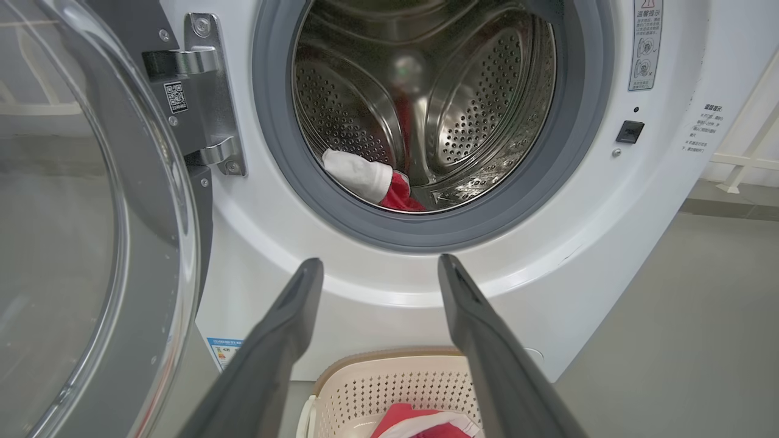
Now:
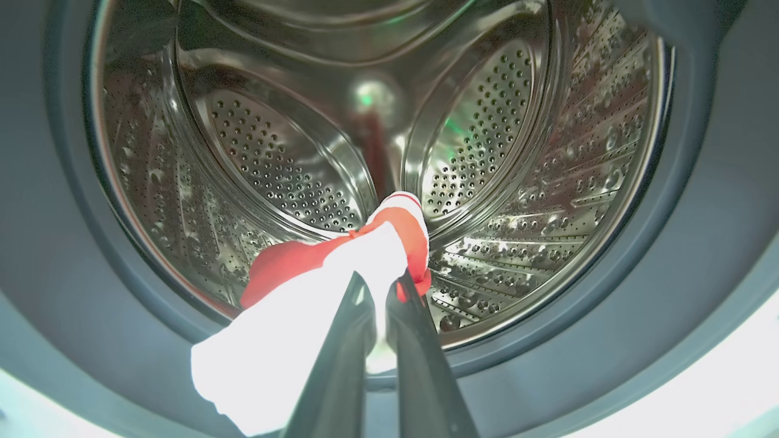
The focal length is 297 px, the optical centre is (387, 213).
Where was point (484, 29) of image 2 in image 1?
[486, 20]
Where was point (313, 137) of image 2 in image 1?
[365, 96]
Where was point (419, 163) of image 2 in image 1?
[437, 117]
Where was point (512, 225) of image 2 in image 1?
[503, 164]
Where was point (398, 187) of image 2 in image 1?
[420, 136]
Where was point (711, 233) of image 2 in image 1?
[566, 110]
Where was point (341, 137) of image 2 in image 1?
[384, 97]
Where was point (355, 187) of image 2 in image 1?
[390, 135]
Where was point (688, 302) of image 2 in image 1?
[559, 145]
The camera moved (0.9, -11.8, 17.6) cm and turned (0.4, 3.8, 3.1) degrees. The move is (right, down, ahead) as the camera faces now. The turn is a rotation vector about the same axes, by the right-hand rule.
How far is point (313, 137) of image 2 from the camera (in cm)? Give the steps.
Same point in image 1: (365, 96)
Lens distortion: small
With the camera's turn undone = (365, 96) rotated by (-0.4, -3.8, -3.1) degrees = (339, 99)
Parallax in y = 99 - 137 = -38 px
Pixels from centre = 99 - 213 = -114 px
Depth = (focal length × move down - pixels from centre × move ahead) / parallax = (297 × (-11.8) - (-114) × 17.6) / (-38) = (-3504.6 - (-2006.4)) / (-38) = -1498.2 / (-38) = 39.4 cm
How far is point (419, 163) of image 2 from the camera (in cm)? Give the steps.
Same point in image 1: (437, 117)
Lens distortion: small
With the camera's turn undone = (437, 117) rotated by (-0.4, -3.8, -3.1) degrees = (412, 118)
Parallax in y = 118 - 163 = -45 px
Pixels from centre = 118 - 213 = -95 px
Depth = (focal length × move down - pixels from centre × move ahead) / parallax = (297 × (-11.8) - (-95) × 17.6) / (-45) = (-3504.6 - (-1672)) / (-45) = -1832.6 / (-45) = 40.7 cm
